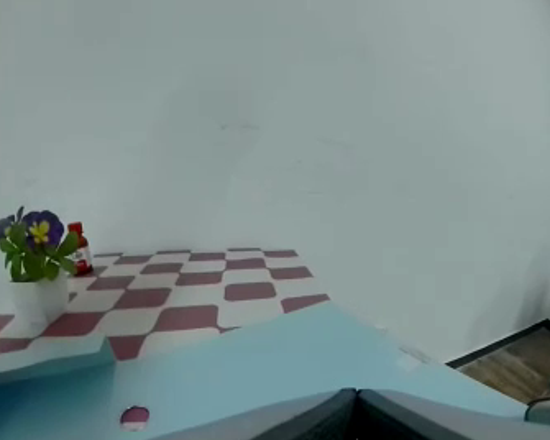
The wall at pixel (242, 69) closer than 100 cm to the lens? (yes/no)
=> yes
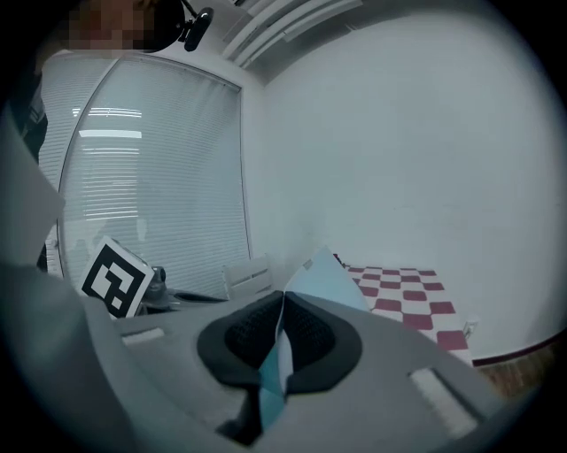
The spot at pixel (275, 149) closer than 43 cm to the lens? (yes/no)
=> no
